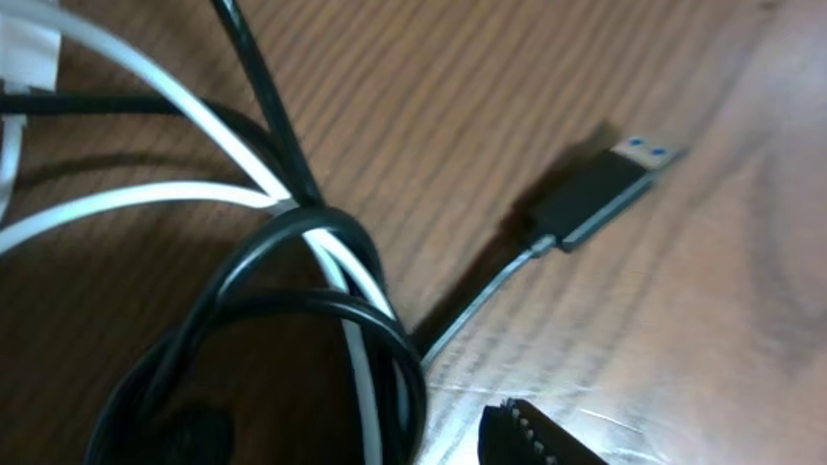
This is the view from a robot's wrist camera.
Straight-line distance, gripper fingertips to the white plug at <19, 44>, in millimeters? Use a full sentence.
Measured from the fingertips, the white plug at <19, 44> is 100mm away.
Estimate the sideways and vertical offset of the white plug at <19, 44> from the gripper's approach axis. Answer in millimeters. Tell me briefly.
It's 66mm left and 66mm up.
